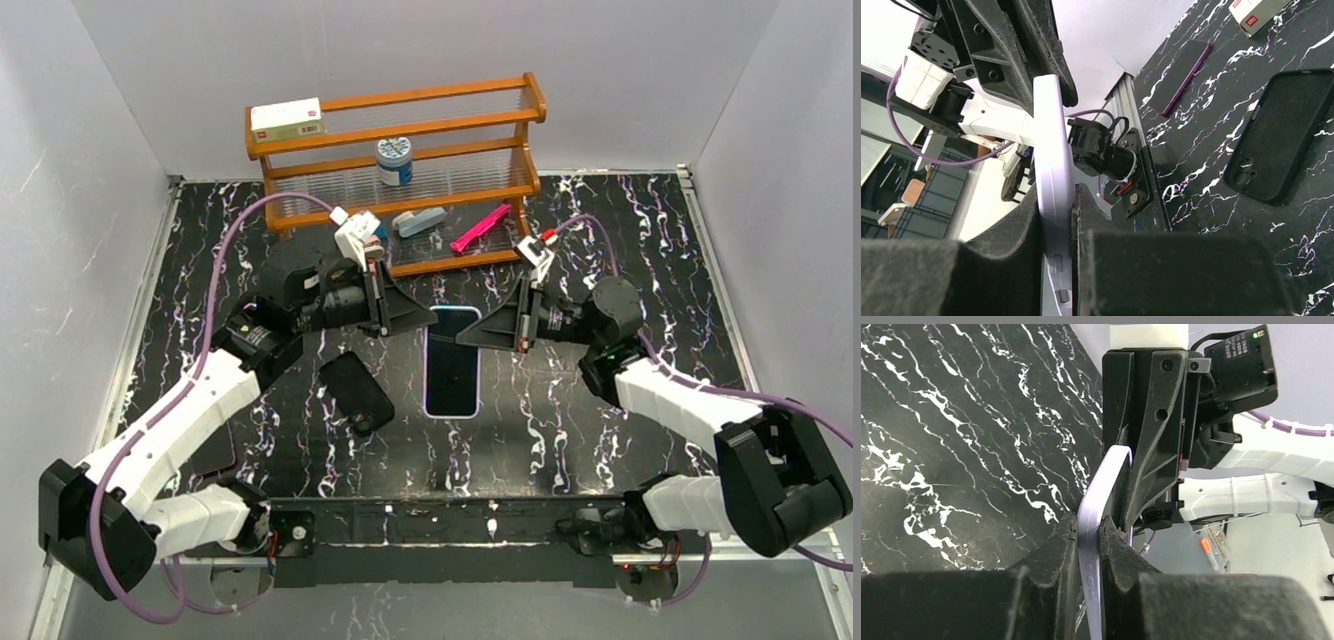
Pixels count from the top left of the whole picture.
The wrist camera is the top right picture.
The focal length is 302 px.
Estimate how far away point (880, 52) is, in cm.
74.7
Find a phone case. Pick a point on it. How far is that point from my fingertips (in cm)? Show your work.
Where the fingertips would meet: at (1061, 187), depth ≈ 14.9 cm
Phone case: at (1283, 134), depth ≈ 32.9 cm
Ahead = object depth - fingertip depth = 32.9 - 14.9 = 18.0 cm
Right of the fingertips ≈ 23.6 cm
Down from the fingertips ≈ -3.7 cm
Straight-line distance = √(ahead² + right² + down²) = √(18.0² + 23.6² + (-3.7)²) = 29.9 cm
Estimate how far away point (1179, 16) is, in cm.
66.9
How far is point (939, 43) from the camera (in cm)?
29.8
